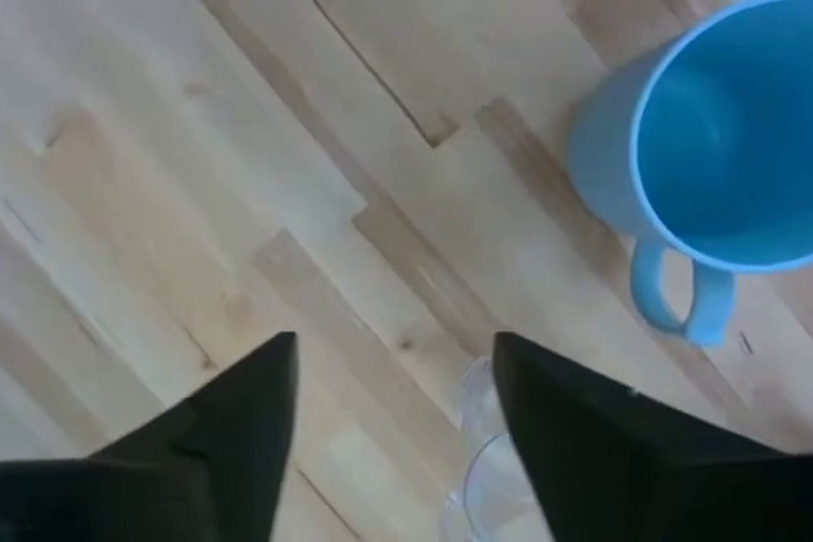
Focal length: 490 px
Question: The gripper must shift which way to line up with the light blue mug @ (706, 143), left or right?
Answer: right

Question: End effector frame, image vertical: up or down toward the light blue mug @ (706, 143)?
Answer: up

